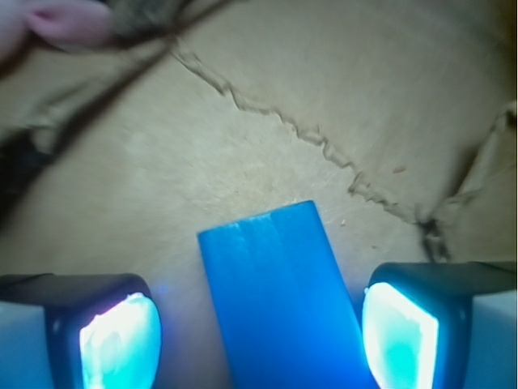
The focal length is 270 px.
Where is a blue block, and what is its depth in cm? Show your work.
Location: (290, 327)
Edge pixels: (219, 326), (347, 292)
Size in pixels = sqrt((347 - 219)^2 + (326 - 292)^2) = 132 px
Real size ≈ 2.9 cm
Distance from the camera = focal length * real size / size in pixels = 270 * 2.9 / 132 = 5.9 cm
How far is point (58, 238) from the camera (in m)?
0.069
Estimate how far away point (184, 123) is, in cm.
8.1
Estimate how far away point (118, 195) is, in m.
0.074
